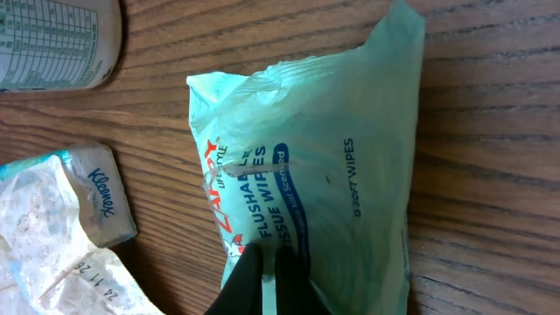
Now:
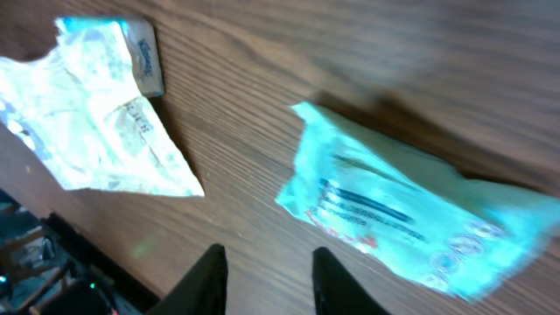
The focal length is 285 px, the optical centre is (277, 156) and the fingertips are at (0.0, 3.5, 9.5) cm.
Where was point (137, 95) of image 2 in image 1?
[91, 249]
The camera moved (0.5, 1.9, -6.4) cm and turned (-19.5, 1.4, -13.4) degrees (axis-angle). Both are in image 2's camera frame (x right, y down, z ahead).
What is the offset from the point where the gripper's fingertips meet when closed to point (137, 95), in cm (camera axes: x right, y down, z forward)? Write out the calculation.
Match in image 1: (91, 249)
Lens distortion: small
Corrected for the turn = (91, 249) rotated by (19.5, -1.4, 13.4) degrees = (81, 105)
Parallax in x = 81 - 137 = -56 px
Pixels from centre = 81 - 277 = -196 px
Depth = (focal length * move right - pixels from centre * move ahead) / parallax = (285 * 0.5 - (-196) * (-6.4)) / (-56) = (142.5 - 1254.4) / (-56) = -1111.9 / (-56) = 19.9 cm
Right of the camera = (x - centre x) * depth / focal length = (137 - 277) * 19.9 / 285 = -9.8 cm
Down from the camera = (y - centre y) * depth / focal length = (95 - 156) * 19.9 / 285 = -4.3 cm
Offset = (right, down, depth) - fingertips = (-9.8, -4.3, 19.9) - (0.0, 3.5, 9.5) = (-9.8, -7.8, 10.4) cm
Between the fingers? no
